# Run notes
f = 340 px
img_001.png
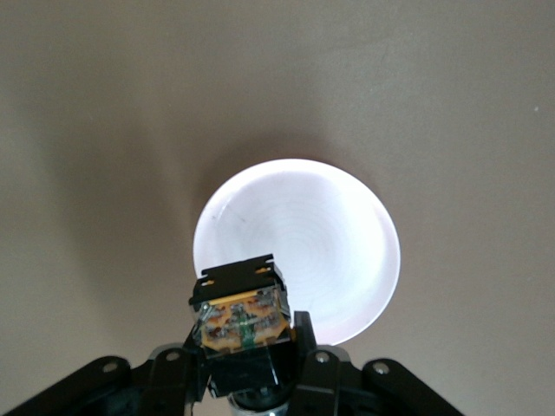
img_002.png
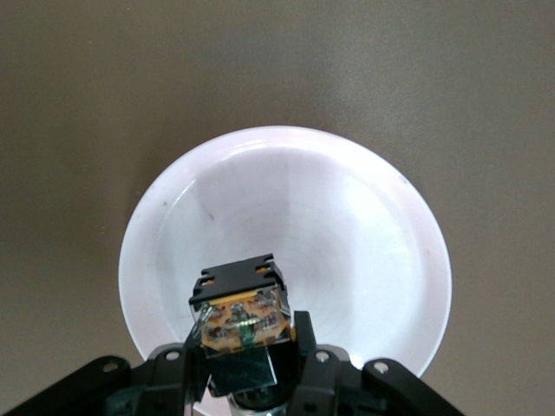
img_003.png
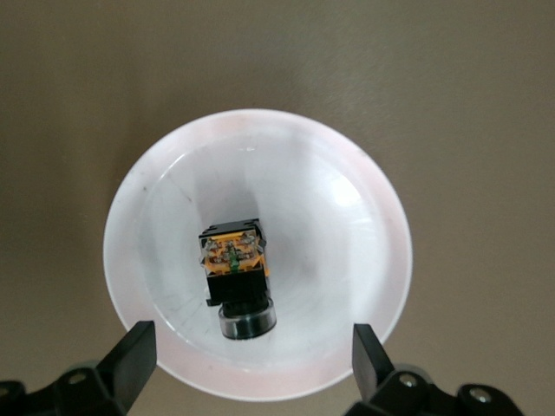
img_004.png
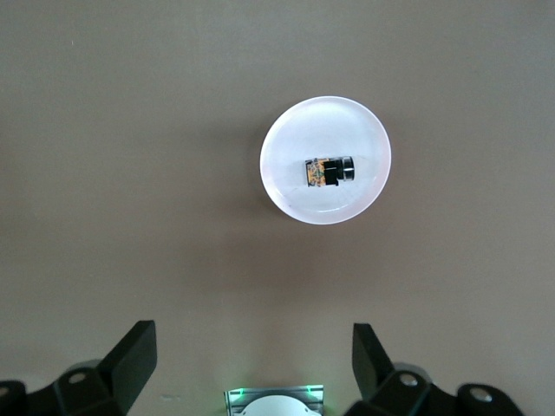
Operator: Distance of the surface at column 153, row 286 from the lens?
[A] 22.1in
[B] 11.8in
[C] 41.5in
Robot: A
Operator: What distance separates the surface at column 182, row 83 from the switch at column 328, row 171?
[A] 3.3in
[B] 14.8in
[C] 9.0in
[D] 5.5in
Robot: C
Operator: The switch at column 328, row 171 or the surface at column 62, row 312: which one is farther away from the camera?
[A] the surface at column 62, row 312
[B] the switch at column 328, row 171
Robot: A
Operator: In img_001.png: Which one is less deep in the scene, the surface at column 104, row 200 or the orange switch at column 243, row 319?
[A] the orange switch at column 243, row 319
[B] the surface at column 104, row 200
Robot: A
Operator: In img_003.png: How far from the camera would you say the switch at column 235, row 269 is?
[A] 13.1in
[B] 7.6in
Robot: B
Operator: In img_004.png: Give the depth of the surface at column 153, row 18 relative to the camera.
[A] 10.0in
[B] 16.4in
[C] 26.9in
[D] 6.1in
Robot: B
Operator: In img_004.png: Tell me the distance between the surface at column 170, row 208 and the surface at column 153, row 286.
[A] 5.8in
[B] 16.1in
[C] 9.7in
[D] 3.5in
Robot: A
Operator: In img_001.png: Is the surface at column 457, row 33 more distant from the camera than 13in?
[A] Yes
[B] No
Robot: B
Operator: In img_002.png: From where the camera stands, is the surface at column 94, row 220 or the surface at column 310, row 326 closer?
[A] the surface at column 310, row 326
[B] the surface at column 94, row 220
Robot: A
